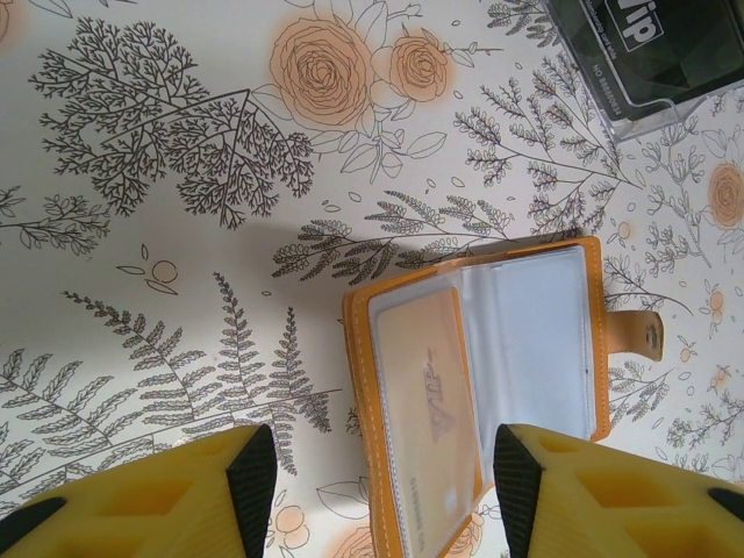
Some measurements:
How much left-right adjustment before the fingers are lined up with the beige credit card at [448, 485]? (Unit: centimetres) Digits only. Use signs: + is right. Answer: 2.4
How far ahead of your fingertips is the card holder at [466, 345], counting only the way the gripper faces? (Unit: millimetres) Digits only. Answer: 82
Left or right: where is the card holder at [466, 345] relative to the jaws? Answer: right
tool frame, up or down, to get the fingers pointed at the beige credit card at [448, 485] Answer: down
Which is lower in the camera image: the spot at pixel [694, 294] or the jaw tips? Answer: the jaw tips
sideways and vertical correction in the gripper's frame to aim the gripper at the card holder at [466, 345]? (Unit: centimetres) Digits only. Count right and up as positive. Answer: 3.4, -3.1
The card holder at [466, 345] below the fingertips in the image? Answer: no
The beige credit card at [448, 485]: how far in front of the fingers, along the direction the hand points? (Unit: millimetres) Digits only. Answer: 45
